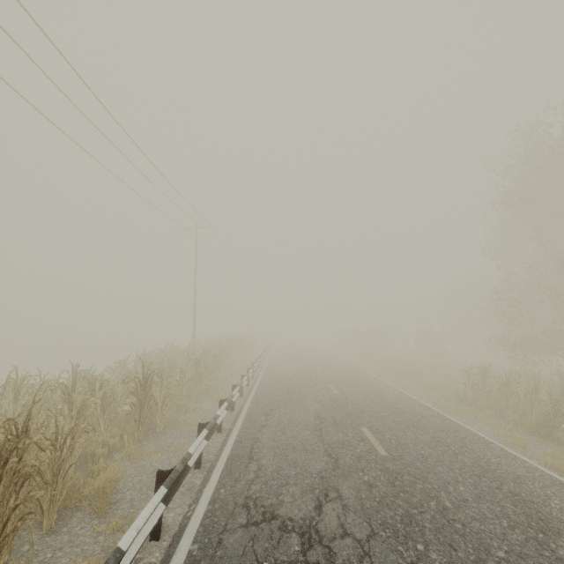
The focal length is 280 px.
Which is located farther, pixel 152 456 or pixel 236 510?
pixel 152 456

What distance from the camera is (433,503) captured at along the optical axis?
4.71 m

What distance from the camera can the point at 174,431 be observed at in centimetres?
800

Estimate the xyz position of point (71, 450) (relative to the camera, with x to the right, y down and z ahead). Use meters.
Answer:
(-3.25, 2.61, 4.36)

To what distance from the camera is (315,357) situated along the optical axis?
26500 millimetres

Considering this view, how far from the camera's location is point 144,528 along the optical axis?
3.15 metres

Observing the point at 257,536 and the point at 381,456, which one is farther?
the point at 381,456

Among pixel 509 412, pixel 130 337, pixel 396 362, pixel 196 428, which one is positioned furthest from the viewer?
pixel 130 337

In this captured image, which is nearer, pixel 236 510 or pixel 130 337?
pixel 236 510

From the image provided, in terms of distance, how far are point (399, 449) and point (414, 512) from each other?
2.47 meters

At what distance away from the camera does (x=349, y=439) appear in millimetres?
7289

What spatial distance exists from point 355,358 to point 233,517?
25.9 meters

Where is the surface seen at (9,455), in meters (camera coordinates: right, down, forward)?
(-2.99, 1.90, 3.10)

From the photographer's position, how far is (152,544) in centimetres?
391

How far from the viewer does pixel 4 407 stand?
7863mm

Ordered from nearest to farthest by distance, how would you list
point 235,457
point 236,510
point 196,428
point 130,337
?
point 236,510, point 235,457, point 196,428, point 130,337

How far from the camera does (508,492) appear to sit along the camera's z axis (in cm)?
523

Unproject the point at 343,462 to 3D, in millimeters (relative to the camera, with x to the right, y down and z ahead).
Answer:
(1312, 3859, 6039)

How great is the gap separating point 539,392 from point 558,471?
4.56 meters

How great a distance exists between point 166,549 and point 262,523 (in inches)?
51.4

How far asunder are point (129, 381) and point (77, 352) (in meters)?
27.8

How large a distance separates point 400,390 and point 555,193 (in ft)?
51.6

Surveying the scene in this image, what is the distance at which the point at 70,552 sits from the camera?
3.76 metres
